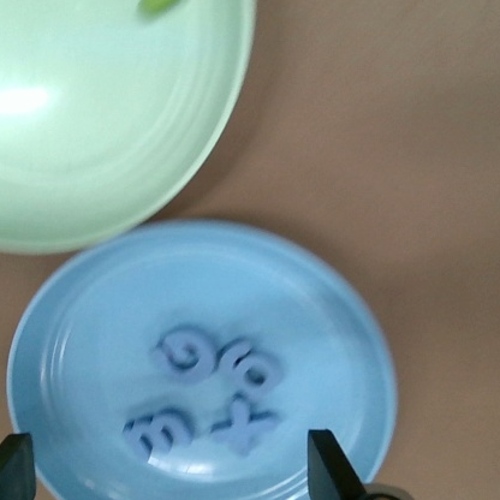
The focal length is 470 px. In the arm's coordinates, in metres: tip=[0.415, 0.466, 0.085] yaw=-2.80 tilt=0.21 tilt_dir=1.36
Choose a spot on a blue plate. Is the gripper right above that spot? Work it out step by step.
Blue plate: at (57, 339)
Spot straight below the gripper: (198, 337)
Error right in the image ≈ -0.076 m
Error up in the image ≈ -0.003 m
Image right, in the arm's axes = (cos(yaw), sin(yaw)) = (cos(-2.80), sin(-2.80)) = (-0.942, -0.335)
Image up, in the arm's axes = (-sin(yaw), cos(yaw)) = (0.335, -0.942)
Move = error right · image right + error up · image up = -0.076 · (-0.942, -0.335) + (-0.003) · (0.335, -0.942) = (0.071, 0.028) m
New position = tip + move = (0.415, 0.466) + (0.071, 0.028) = (0.486, 0.494) m
Length of the move = √(0.071² + 0.028²) = 0.076 m
Lined up (within 0.02 m)? 0.076 ≥ 0.02, so no
